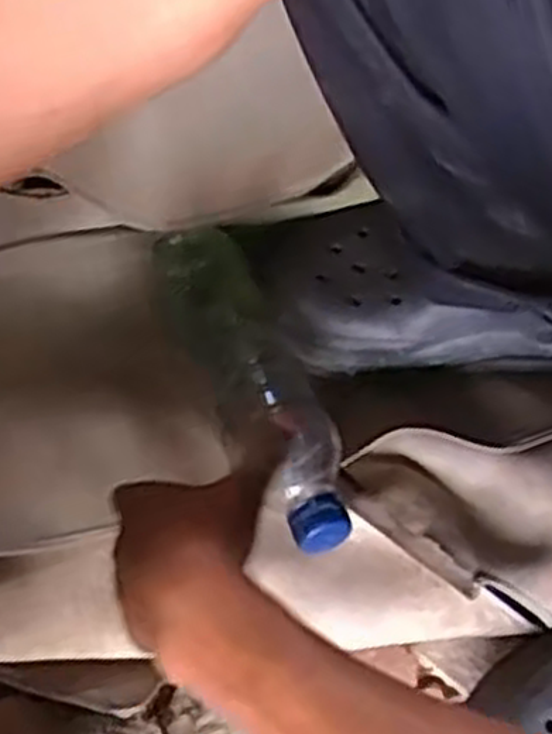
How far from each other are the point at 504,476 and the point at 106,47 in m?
0.38

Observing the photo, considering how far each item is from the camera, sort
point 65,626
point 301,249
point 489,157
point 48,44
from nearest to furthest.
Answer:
point 48,44 → point 489,157 → point 65,626 → point 301,249

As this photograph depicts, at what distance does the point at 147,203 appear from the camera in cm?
58.6

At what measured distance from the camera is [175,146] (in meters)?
0.57

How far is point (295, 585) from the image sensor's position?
61.3 centimetres

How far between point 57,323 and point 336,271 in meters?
0.18

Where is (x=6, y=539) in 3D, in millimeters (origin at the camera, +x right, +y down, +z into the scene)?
(-152, 97, 591)

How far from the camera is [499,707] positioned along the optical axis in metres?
0.60

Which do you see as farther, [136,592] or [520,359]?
[520,359]

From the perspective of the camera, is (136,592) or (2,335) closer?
(136,592)

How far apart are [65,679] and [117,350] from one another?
0.646 feet

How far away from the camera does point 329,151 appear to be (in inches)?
25.14

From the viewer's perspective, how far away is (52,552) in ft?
1.95

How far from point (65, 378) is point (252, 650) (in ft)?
0.98

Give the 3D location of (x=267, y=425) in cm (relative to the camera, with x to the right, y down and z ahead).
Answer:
(-0.4, 3.1, 55.1)

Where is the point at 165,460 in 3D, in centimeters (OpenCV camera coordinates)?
(-6.5, 5.5, 61.7)

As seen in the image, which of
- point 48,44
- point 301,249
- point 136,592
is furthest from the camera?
point 301,249

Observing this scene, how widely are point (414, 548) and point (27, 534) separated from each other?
221 millimetres

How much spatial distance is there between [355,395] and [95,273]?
188mm

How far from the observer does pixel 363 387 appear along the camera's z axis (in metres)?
0.68

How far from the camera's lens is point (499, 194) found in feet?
1.76

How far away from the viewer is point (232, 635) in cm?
39.8

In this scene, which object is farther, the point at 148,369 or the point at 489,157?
the point at 148,369
